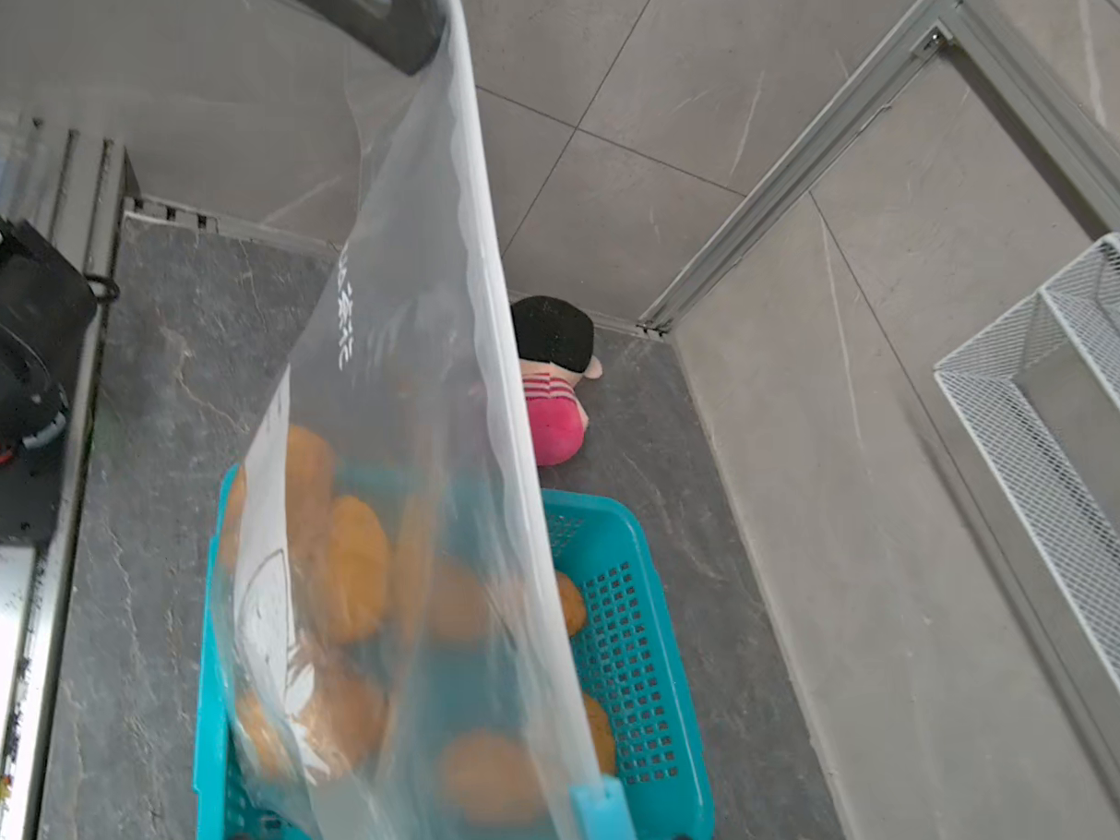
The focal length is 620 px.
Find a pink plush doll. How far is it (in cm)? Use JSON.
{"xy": [553, 329], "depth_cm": 65.6}
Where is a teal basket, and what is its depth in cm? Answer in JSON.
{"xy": [626, 652], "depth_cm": 52.0}
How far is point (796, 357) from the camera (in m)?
0.751
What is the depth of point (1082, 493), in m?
0.494
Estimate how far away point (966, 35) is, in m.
0.601
